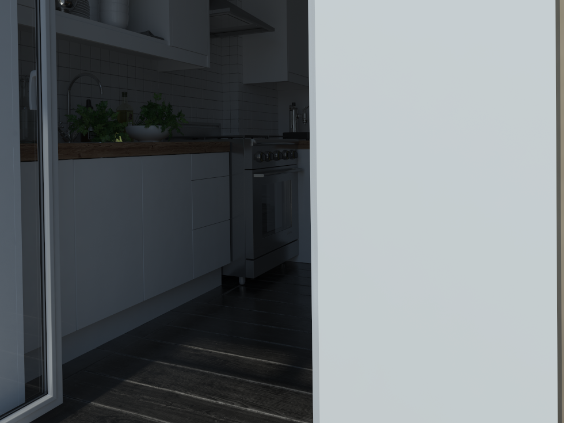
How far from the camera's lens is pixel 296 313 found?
2.66 metres

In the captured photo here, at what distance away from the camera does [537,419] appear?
0.40 meters

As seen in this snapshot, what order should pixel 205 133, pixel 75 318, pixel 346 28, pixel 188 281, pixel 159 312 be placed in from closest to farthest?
pixel 346 28
pixel 75 318
pixel 159 312
pixel 188 281
pixel 205 133

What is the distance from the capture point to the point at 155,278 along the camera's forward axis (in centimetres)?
248

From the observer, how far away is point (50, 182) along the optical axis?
1566mm

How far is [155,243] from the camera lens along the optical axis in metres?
2.46

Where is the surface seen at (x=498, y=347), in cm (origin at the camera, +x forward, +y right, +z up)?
(41, 17, -10)

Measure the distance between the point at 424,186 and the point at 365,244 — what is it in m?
0.07

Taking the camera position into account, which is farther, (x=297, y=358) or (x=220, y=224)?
(x=220, y=224)

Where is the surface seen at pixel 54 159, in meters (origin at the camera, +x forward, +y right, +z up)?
(1.58, -0.71, 0.16)

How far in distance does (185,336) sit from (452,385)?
2072mm

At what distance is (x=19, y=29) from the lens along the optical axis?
9.97 meters

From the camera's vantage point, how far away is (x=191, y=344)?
2.28 m

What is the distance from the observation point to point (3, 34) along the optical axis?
10.5 metres

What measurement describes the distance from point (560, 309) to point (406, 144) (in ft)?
0.55

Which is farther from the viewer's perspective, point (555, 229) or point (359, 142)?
point (359, 142)

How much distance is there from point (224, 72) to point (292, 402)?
272 cm

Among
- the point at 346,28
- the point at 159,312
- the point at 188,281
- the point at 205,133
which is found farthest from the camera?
the point at 205,133

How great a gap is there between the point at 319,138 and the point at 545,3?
202 mm

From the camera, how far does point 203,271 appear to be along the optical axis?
113 inches

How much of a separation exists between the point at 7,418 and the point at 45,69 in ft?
3.33

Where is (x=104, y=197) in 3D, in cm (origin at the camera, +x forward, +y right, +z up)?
(213, -75, 6)

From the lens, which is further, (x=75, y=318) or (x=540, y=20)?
(x=75, y=318)
